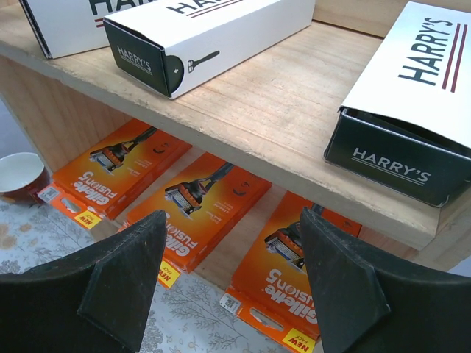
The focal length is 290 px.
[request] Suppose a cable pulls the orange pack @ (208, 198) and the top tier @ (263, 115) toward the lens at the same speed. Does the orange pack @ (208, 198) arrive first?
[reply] No
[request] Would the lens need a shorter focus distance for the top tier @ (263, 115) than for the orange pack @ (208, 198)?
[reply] Yes
